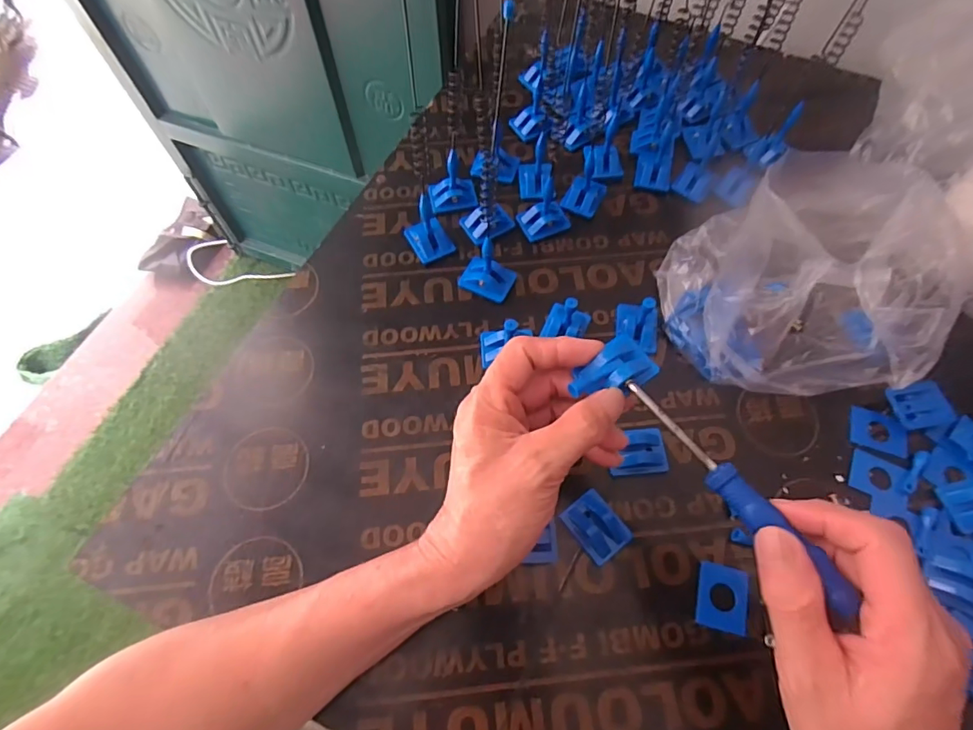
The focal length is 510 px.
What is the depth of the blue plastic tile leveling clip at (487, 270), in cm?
43.7
